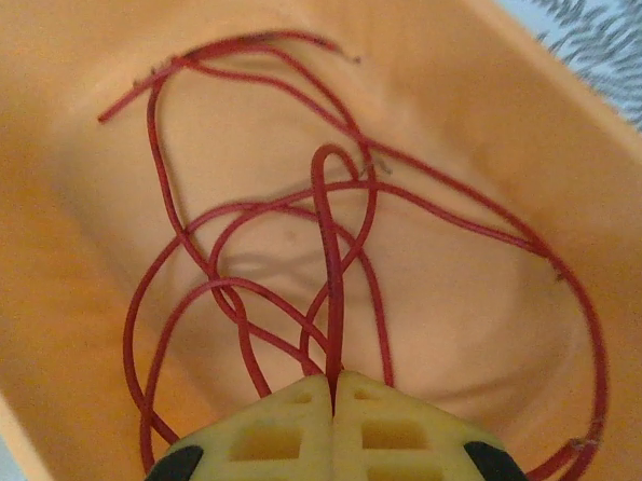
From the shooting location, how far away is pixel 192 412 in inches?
5.99

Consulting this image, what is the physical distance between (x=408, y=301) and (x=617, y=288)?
0.218 feet

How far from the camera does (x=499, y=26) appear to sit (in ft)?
0.35

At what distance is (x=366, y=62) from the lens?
0.564 feet

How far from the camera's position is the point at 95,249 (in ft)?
0.56

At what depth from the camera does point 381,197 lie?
0.17 metres

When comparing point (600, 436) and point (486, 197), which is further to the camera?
point (486, 197)

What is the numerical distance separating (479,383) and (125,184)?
0.525 feet

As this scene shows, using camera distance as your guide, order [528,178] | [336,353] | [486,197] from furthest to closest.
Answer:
[486,197] > [528,178] > [336,353]

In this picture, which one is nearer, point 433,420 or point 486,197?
point 433,420

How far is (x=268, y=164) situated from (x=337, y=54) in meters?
0.06

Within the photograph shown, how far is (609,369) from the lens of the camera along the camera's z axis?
12.6 cm

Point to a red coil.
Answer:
(325, 225)

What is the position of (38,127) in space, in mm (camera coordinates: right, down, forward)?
(-116, -46, 172)

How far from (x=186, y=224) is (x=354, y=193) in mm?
69

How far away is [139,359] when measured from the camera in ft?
0.50

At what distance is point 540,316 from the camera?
0.15 meters

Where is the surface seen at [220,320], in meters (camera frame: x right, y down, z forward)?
(-0.039, 0.031, 0.164)
